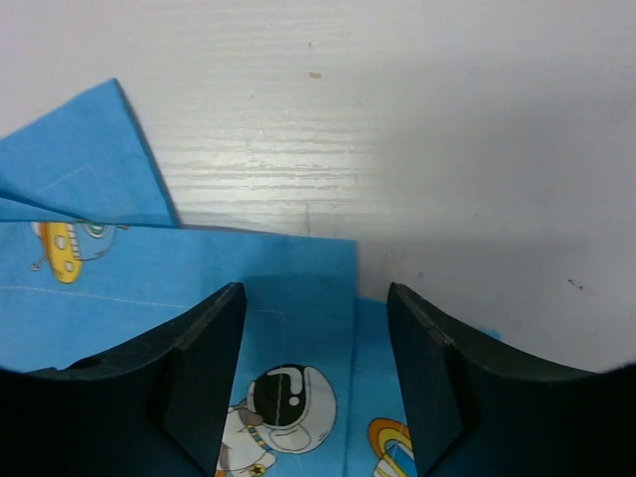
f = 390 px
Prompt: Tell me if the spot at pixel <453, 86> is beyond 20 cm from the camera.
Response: no

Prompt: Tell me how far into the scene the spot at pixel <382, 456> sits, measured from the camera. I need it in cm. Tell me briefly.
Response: Approximately 15.8 cm.

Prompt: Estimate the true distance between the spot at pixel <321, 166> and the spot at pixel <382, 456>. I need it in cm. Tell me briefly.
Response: I get 11.9 cm.

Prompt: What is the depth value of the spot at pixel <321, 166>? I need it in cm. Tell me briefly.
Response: About 14.9 cm from the camera.

